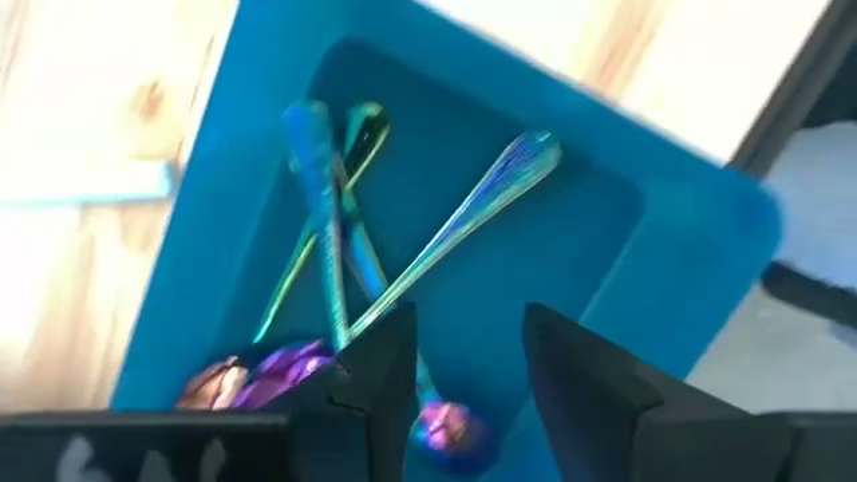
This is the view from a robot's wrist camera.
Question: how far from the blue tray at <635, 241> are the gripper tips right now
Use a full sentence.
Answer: The blue tray at <635, 241> is located 134 millimeters from the end effector's fingertips.

